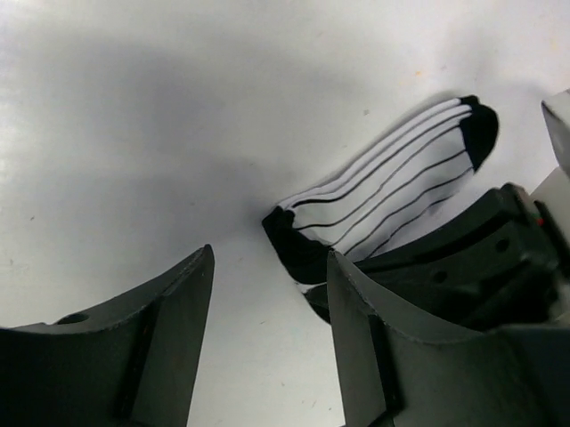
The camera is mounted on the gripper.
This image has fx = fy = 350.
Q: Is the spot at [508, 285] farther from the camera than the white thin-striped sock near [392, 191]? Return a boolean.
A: false
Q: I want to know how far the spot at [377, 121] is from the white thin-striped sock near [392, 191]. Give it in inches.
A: Measured in 3D, the distance from the spot at [377, 121] to the white thin-striped sock near [392, 191] is 2.0in.
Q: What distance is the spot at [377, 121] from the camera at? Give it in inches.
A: Relative to the camera, the spot at [377, 121] sits at a depth of 8.2in.
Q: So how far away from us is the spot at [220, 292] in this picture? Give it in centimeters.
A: Seen from the camera, the spot at [220, 292] lies at a depth of 20.1cm.
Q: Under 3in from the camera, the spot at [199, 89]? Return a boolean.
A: false
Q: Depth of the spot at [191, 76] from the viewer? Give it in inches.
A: The z-distance from the camera to the spot at [191, 76] is 5.8in.
